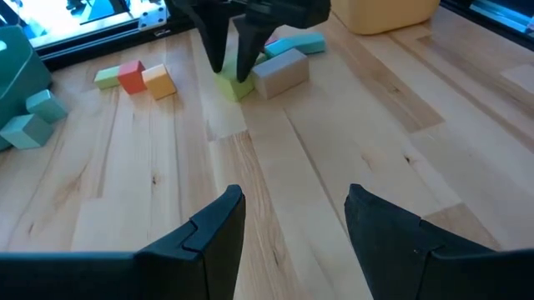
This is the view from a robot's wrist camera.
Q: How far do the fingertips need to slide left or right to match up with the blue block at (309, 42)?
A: right 4.1 cm
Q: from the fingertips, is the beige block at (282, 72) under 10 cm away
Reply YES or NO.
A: NO
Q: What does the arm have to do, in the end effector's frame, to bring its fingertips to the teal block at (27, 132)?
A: left 29.5 cm, down 2.9 cm, forward 20.5 cm
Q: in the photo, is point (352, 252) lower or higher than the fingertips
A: lower
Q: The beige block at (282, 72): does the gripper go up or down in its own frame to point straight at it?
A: up
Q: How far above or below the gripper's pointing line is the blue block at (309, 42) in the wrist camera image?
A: up 7.0 cm
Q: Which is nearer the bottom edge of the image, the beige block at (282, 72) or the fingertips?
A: the fingertips
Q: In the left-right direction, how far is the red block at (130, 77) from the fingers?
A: left 19.6 cm
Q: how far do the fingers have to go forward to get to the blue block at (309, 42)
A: about 28.3 cm
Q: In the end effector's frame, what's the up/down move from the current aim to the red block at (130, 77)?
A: up 2.7 cm
